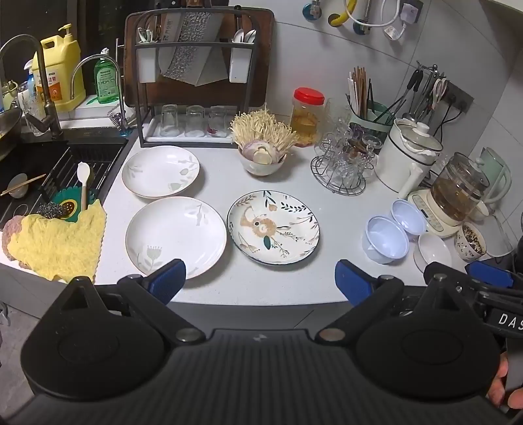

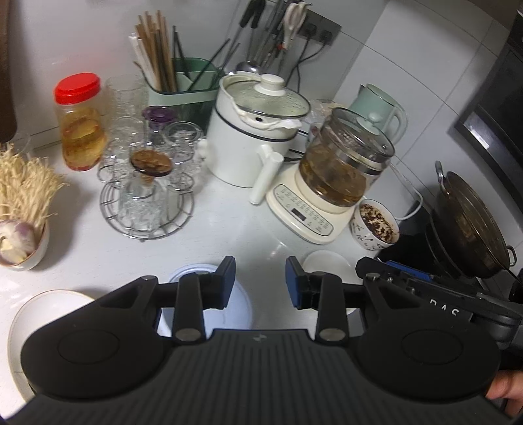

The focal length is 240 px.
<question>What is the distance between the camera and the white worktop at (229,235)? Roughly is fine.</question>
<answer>42 centimeters or so.</answer>
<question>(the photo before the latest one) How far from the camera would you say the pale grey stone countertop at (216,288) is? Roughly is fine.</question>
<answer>40 centimeters.</answer>
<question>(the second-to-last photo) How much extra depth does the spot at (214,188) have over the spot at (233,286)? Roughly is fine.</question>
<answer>Looks like 15 centimeters.</answer>
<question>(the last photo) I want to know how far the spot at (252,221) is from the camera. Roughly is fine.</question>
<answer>Somewhere near 46 centimeters.</answer>
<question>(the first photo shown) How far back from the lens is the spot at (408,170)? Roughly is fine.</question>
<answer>I'd estimate 61 centimeters.</answer>
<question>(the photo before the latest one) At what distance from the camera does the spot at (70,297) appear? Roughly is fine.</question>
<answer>I'd estimate 7 centimeters.</answer>
